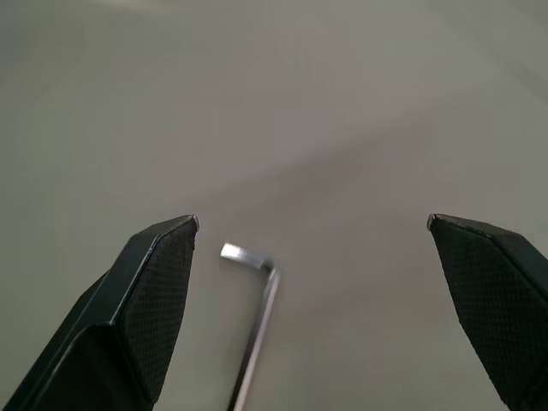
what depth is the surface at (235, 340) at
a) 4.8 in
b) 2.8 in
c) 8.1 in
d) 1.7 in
a
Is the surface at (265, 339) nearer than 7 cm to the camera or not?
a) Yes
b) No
b
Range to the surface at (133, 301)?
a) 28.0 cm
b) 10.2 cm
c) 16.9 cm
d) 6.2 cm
d
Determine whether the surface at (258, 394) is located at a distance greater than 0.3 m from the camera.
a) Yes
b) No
b
